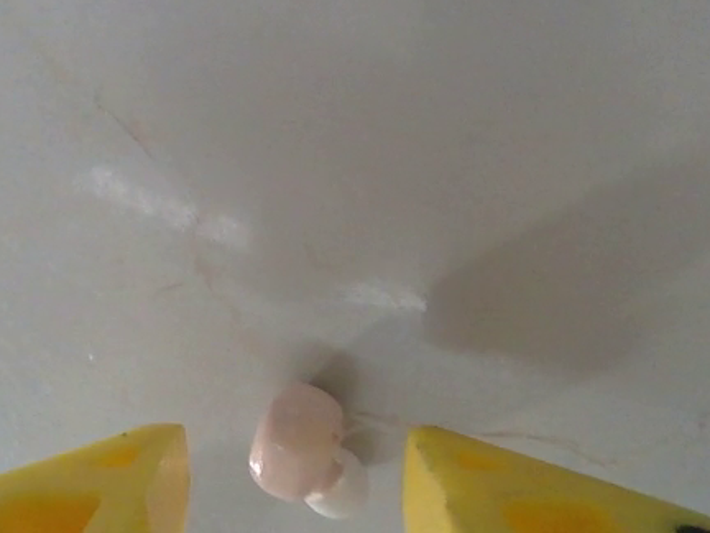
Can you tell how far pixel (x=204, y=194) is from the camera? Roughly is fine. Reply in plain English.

It's roughly 10 cm from the lens.

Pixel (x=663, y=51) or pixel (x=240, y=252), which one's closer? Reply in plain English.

Pixel (x=663, y=51) is nearer.

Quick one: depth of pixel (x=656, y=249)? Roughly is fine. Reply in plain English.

I'd estimate 9 cm.

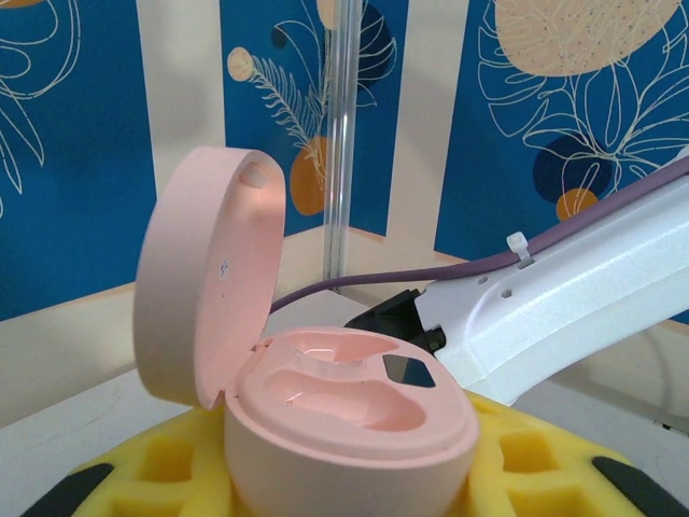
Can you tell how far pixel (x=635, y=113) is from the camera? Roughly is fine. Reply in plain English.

It's roughly 58 cm from the lens.

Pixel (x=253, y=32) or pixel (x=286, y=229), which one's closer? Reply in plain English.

Pixel (x=253, y=32) is nearer.

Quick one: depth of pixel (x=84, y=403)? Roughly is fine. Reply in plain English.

I'd estimate 55 cm.

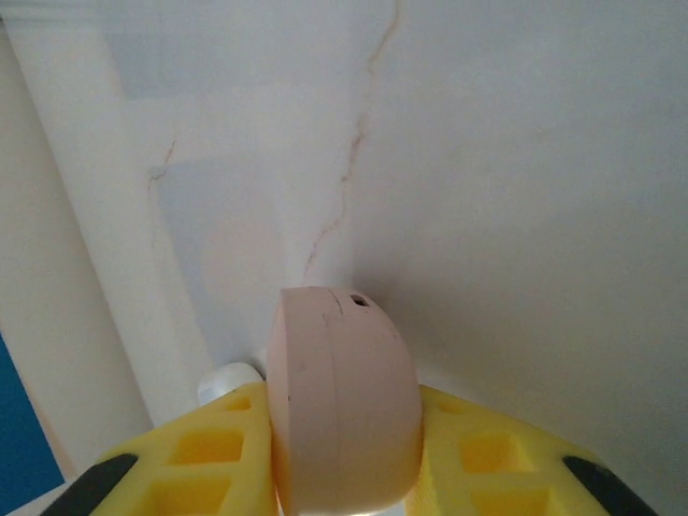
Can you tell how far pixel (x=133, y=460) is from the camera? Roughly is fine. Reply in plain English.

It's roughly 6 cm from the lens.

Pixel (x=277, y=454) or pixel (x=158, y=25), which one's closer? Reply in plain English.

Pixel (x=277, y=454) is nearer.

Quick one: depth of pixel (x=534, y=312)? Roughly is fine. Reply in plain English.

I'd estimate 8 cm.

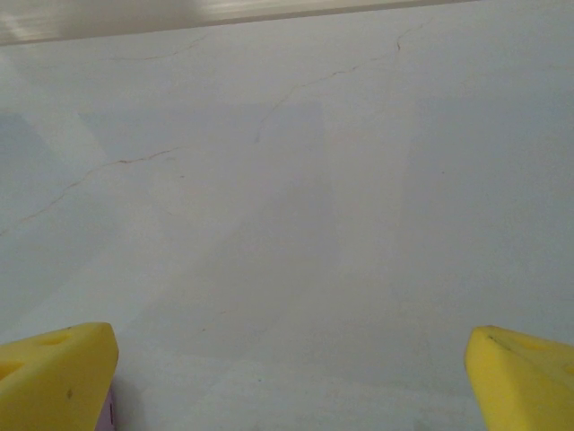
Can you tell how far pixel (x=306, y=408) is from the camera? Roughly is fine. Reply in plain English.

It's roughly 15 cm from the lens.

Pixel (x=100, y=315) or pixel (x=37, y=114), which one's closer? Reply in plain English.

Pixel (x=100, y=315) is nearer.

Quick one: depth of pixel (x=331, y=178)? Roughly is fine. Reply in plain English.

I'd estimate 23 cm.

